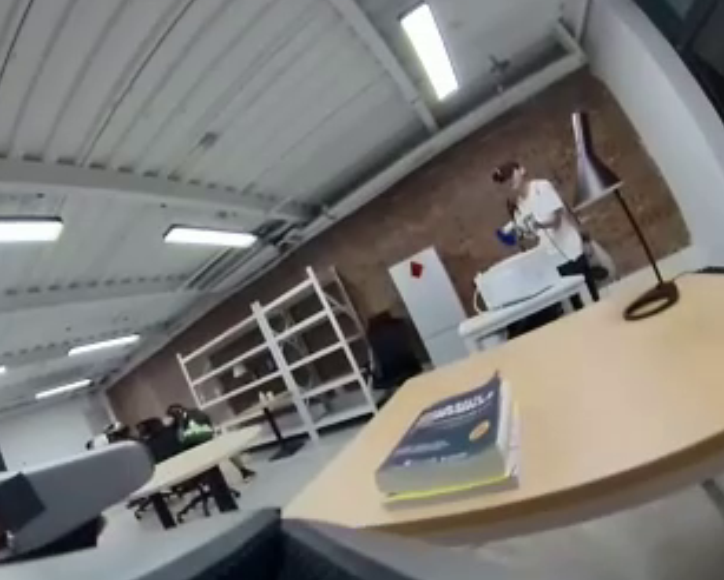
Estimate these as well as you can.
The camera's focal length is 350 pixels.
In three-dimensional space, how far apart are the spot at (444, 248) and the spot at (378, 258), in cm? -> ~83 centimeters
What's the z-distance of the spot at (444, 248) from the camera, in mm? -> ~4291 millimeters
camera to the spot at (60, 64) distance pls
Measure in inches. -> ~51 inches
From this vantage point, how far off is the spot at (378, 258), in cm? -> ~462 centimeters
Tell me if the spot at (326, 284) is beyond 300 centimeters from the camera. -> yep
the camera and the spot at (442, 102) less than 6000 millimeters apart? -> yep
